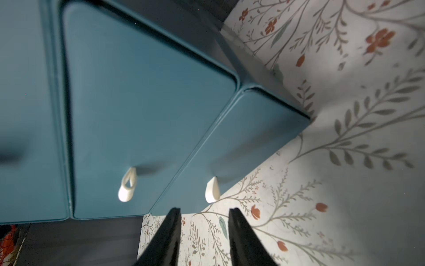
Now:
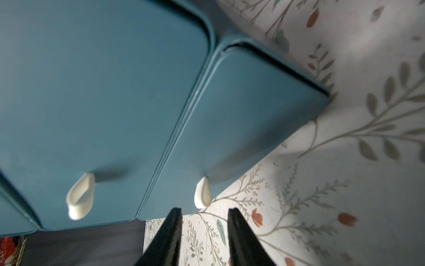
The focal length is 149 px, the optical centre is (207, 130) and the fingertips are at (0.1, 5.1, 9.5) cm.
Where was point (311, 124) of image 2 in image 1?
[298, 138]
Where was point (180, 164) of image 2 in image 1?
[197, 167]
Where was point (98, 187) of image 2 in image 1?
[138, 179]
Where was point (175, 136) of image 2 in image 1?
[200, 145]
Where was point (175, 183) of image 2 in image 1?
[191, 181]
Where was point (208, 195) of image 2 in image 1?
[217, 191]
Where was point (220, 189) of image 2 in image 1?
[224, 189]
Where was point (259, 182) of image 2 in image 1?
[258, 183]
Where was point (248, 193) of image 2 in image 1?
[248, 193]
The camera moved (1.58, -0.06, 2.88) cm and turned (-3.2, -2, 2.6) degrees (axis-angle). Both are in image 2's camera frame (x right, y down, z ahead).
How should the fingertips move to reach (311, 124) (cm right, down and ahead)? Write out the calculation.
Match in image 1: (298, 138)
Lens distortion: small
With the camera's turn undone = (298, 138) rotated by (3.2, 2, -2.6) degrees = (305, 125)
Parallax in x = 305 - 311 = -6 px, too small to triangulate
Estimated depth ≈ 9.1 cm
Right of the camera = (x - centre x) × depth / focal length = (311 - 207) × 9.1 / 149 = 6.4 cm
Down from the camera = (y - centre y) × depth / focal length = (124 - 130) × 9.1 / 149 = -0.4 cm
From the fingertips = (right, down, depth) - fingertips = (6.4, -0.4, 9.1) - (0.1, 5.1, 9.5) = (6.3, -5.5, -0.4) cm
Would closing now pinch that exact spot? no
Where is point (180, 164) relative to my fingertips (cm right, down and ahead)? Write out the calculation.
Match in image 1: (197, 167)
Lens distortion: small
With the camera's turn undone = (197, 167) rotated by (3.2, 2, -2.6) degrees = (204, 159)
Parallax in x = 204 - 180 = 24 px
Pixels from centre = 204 - 207 = -3 px
Depth = (focal length × move right - pixels from centre × move ahead) / parallax = (149 × 1.58 - (-3) × 2.88) / 24 = (235.42 - (-8.64)) / 24 = 244.06 / 24 = 10.2 cm
Right of the camera ≈ -1.8 cm
Down from the camera ≈ 2.1 cm
From the fingertips = (right, down, depth) - fingertips = (-1.8, 2.1, 10.2) - (0.1, 5.1, 9.5) = (-1.9, -3.0, 0.7) cm
Would closing now pinch that exact spot? no
